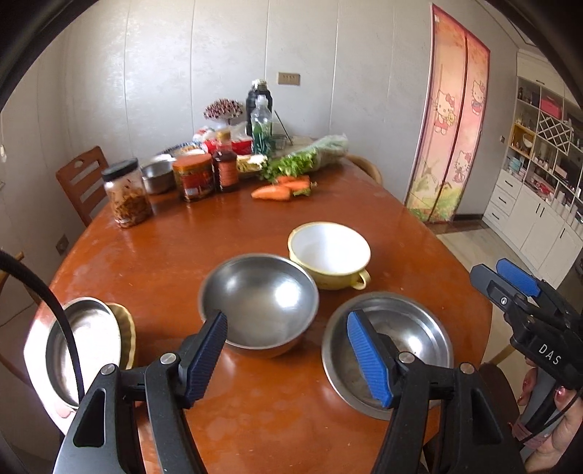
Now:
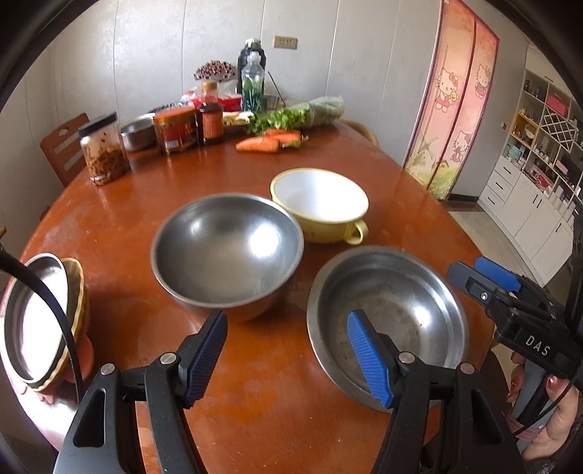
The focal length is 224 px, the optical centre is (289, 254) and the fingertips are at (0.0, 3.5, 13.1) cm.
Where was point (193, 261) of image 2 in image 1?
[231, 312]
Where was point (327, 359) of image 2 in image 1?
[338, 382]
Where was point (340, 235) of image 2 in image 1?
[348, 282]
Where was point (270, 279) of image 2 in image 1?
[294, 326]
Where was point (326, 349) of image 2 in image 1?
[337, 375]
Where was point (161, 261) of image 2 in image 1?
[207, 313]
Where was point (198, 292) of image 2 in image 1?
[236, 336]
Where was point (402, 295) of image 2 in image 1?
[399, 330]
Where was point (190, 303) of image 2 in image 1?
[230, 344]
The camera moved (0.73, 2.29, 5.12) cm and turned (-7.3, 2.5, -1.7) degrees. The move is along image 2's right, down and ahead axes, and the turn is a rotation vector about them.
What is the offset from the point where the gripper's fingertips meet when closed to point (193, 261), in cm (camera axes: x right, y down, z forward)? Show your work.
In image 1: (231, 312)
Lens distortion: too large to triangulate
Depth ≈ 17.5 cm
Right of the camera ≈ -8.0 cm
Down from the camera ≈ 0.6 cm
From the fingertips = (right, down, depth) − fingertips = (-8.0, 0.6, 17.5) − (0.0, 3.5, 13.1) = (-8.0, -2.9, 4.4) cm
Is that point where the fingertips would close? no
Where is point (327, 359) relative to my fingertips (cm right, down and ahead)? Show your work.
In image 1: (338, 382)
Lens distortion: too large to triangulate
Depth ≈ 12.5 cm
Right of the camera ≈ 2.3 cm
Down from the camera ≈ 6.4 cm
From the fingertips = (right, down, depth) − fingertips = (2.3, 6.4, 12.5) − (0.0, 3.5, 13.1) = (2.3, 2.9, -0.6) cm
Is that point where the fingertips would close? no
